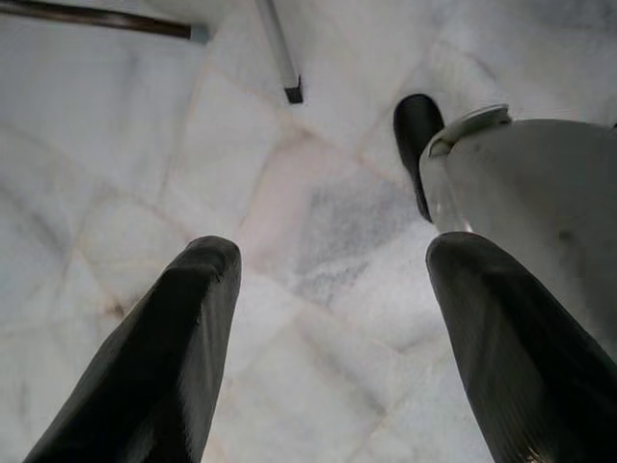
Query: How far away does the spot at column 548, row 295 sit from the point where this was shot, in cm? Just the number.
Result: 6.9
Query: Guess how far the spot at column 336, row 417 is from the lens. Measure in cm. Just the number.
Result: 74.3
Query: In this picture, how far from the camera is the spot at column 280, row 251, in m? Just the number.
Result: 0.657
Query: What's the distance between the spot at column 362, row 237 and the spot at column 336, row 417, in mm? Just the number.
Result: 358
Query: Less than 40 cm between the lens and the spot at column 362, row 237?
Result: no
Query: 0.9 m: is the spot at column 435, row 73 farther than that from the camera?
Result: no
